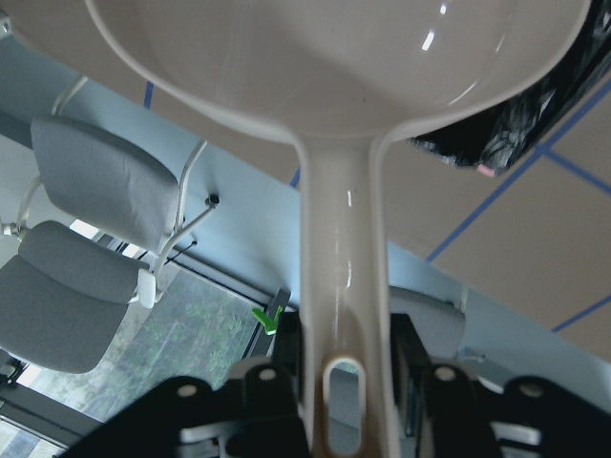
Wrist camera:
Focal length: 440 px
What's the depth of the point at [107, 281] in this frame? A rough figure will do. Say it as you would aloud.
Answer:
One hundred seventy-one centimetres.
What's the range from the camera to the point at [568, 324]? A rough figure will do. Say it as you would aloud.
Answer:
Sixty-eight centimetres.
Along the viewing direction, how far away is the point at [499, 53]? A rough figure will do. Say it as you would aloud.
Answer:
Twenty centimetres.
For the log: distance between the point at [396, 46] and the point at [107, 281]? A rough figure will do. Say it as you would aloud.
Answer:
One hundred seventy-three centimetres.
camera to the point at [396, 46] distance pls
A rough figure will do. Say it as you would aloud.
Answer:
Twenty-two centimetres.
